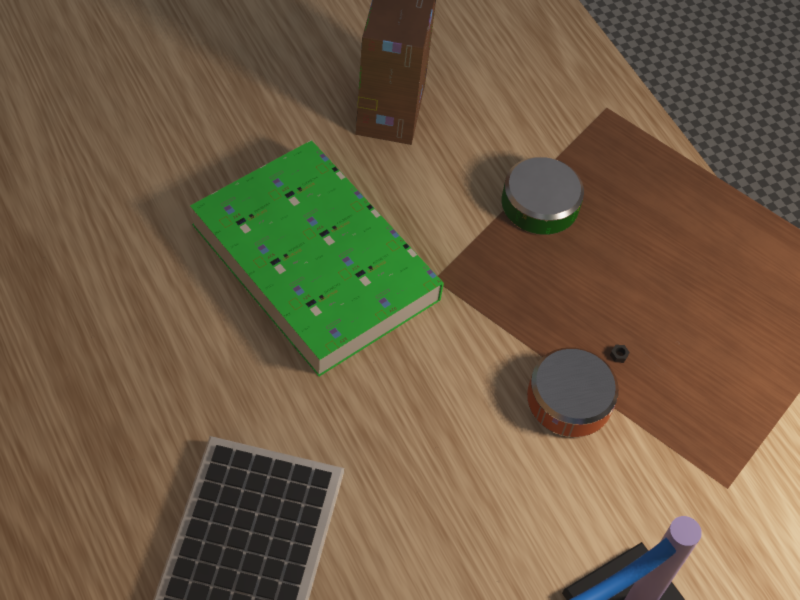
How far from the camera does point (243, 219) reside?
133.7 cm

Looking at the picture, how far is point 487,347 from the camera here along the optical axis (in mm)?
1314

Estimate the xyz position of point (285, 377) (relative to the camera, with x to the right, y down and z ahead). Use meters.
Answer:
(-0.112, 0.076, 1.278)

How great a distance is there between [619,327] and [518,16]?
44.4 centimetres

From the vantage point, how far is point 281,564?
115.6 centimetres

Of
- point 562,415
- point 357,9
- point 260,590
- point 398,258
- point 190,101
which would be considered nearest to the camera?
point 260,590

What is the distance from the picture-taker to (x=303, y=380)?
127.8 cm

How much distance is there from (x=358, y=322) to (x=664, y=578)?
1.285ft

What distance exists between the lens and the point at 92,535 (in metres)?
1.175

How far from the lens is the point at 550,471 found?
4.080 feet

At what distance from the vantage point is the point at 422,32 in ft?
4.375

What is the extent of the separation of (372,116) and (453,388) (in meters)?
0.328

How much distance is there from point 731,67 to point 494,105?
58.06 inches

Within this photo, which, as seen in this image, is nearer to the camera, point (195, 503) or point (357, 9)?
point (195, 503)

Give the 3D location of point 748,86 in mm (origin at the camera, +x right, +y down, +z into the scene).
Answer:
(742, -454, 2780)

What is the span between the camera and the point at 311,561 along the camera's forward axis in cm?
116.2

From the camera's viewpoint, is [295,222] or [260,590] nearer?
[260,590]
